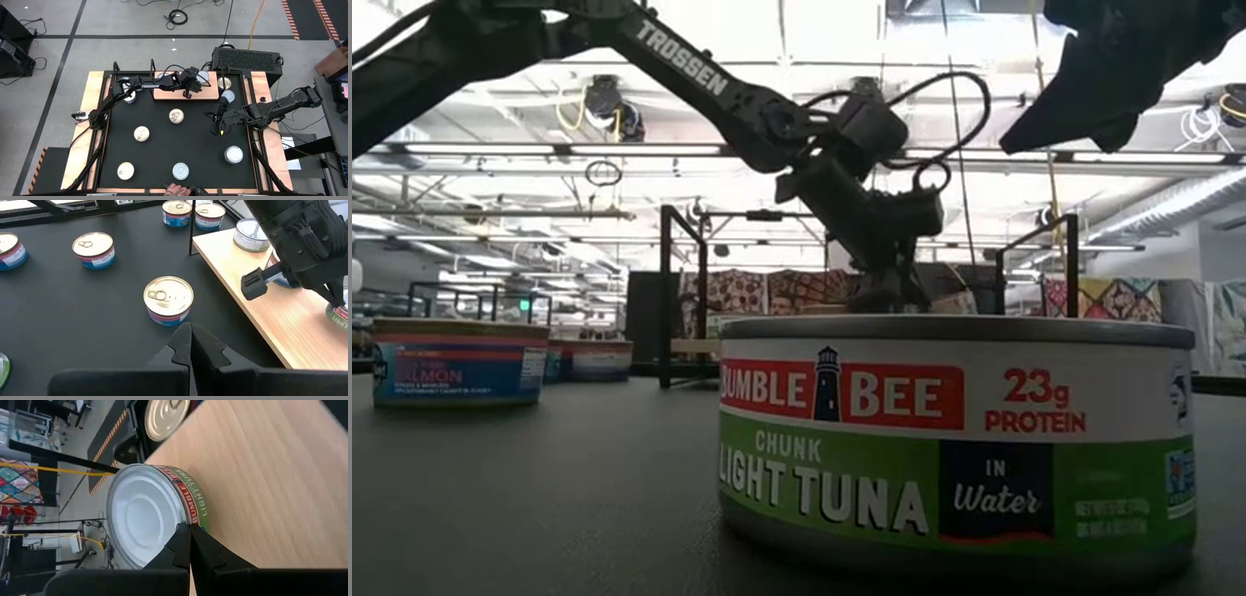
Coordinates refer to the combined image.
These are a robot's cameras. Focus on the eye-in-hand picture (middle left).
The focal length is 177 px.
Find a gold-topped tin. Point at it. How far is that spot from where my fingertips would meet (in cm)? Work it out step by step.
Where the fingertips would meet: at (191, 329), depth ~ 10.9 cm
Gold-topped tin: at (169, 299), depth ~ 30.0 cm
Ahead = object depth - fingertip depth = 30.0 - 10.9 = 19.1 cm
Right of the fingertips ~ -1.9 cm
Down from the fingertips ~ -1.8 cm
Distance = sqrt(ahead**2 + right**2 + down**2) = sqrt(19.1**2 + (-1.9)**2 + (-1.8)**2) = 19.3 cm
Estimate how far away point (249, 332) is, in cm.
31.3
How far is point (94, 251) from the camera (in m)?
0.375
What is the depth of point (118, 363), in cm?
27.4
